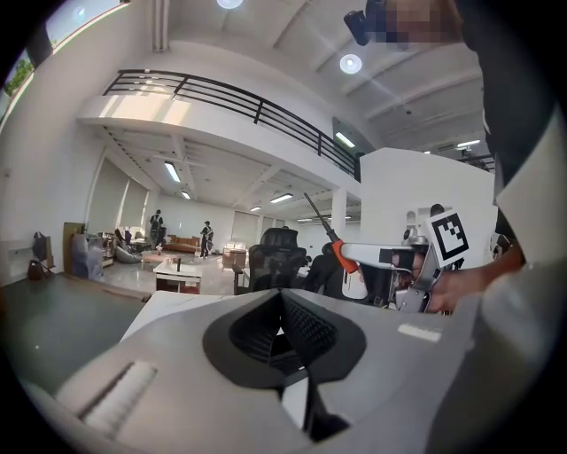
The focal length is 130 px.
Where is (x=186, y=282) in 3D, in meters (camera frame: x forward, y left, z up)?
(1.707, 1.444, -0.891)

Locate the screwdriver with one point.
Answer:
(341, 254)

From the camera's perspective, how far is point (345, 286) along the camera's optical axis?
6.557 feet

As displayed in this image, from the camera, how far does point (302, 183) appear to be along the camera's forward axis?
11.877 feet

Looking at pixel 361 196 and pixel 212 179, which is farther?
pixel 212 179

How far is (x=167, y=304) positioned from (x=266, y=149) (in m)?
2.23

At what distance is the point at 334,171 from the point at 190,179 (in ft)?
14.17

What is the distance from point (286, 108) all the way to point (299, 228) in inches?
213.75

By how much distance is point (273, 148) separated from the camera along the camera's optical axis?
2.05 metres

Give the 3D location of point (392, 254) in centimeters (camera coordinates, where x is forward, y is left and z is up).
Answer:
(15.0, -15.3, -4.1)

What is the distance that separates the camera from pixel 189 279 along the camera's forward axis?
145.4 cm

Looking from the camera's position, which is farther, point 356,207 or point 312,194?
point 356,207

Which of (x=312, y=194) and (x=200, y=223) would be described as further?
(x=200, y=223)

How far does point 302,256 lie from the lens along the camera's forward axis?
118.3 cm

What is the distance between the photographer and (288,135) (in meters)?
2.50

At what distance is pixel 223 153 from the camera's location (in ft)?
8.15

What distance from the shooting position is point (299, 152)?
2.32m

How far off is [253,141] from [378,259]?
2261 mm
